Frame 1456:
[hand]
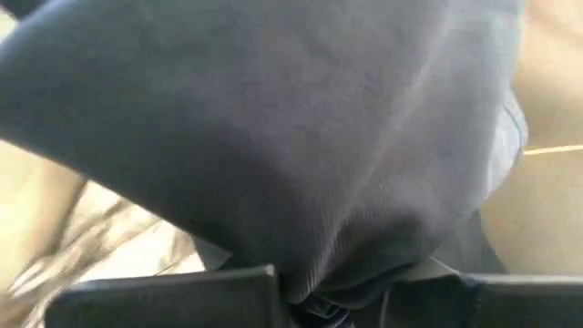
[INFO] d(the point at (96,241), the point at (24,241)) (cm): 5.5
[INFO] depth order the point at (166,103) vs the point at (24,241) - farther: point at (24,241)
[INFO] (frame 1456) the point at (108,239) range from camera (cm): 26.5
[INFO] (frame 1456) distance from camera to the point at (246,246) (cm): 7.4
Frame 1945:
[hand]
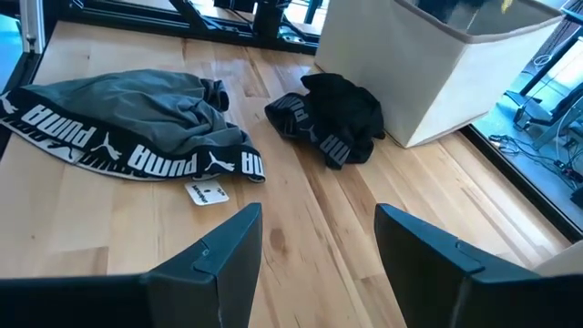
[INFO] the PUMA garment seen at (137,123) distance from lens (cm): 31.6
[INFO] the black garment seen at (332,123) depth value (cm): 43.9
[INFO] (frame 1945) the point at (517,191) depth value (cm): 52.6
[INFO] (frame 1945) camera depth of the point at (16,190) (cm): 26.9
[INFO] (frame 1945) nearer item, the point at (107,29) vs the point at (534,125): point at (107,29)
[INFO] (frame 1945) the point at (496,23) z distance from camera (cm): 56.7
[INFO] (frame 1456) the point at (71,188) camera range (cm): 26.8
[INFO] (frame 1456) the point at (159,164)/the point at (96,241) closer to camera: point at (159,164)
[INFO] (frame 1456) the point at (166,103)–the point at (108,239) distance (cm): 24.7
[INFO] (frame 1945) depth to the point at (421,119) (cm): 47.0
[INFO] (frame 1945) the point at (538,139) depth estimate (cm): 294.9
